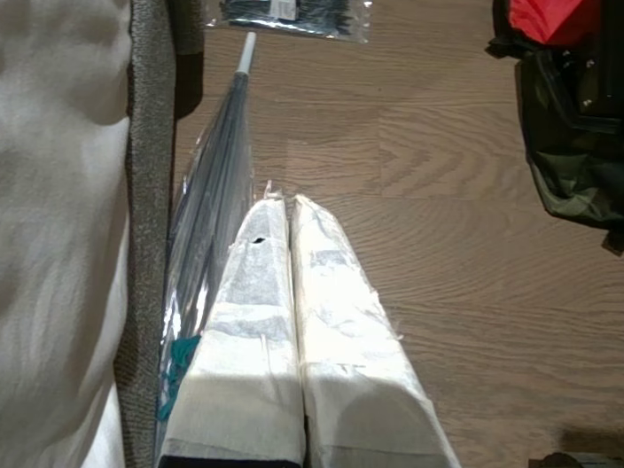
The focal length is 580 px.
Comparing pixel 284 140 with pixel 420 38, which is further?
pixel 420 38

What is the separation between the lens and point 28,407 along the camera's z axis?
0.199 meters

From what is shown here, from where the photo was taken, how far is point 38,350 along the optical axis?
204mm

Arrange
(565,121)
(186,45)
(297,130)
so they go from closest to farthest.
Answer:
(186,45)
(565,121)
(297,130)

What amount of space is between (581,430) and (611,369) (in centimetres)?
8.2

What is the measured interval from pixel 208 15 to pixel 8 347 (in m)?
0.724

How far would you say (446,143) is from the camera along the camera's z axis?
31.00 inches

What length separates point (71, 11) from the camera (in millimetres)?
243

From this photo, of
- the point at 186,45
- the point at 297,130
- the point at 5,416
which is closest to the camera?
the point at 5,416

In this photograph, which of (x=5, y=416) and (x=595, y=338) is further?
(x=595, y=338)

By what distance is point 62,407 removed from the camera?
0.738ft

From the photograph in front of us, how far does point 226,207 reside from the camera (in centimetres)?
69.8

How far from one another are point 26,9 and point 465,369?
2.040 feet

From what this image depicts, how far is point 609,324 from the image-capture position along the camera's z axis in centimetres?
73.6

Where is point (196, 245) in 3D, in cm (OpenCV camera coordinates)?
(-13.8, 1.4, 66.9)

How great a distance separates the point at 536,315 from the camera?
2.392ft

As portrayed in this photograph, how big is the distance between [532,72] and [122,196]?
0.657 meters

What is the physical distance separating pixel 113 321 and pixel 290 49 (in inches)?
23.51

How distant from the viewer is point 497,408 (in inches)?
27.22

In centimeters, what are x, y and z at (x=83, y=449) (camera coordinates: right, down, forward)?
(-10.7, 10.1, 25.4)

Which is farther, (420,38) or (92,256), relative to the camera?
(420,38)

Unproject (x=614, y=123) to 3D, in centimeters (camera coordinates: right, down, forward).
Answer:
(32.6, -12.0, 67.3)

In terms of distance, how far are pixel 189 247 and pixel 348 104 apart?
30.0 centimetres
